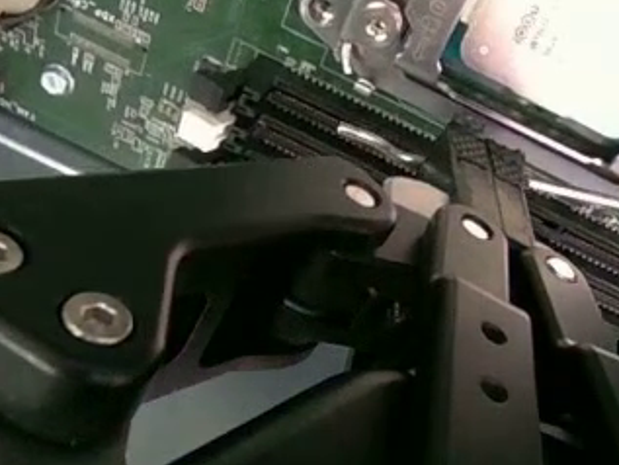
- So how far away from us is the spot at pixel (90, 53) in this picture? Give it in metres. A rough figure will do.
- 0.18 m
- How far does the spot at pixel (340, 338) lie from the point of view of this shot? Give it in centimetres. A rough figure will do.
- 11 cm
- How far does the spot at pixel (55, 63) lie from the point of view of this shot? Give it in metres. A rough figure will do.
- 0.19 m
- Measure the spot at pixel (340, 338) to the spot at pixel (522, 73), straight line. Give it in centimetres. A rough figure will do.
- 7 cm
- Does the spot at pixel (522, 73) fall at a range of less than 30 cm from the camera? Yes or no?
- yes
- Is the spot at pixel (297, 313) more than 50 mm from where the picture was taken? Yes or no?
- yes
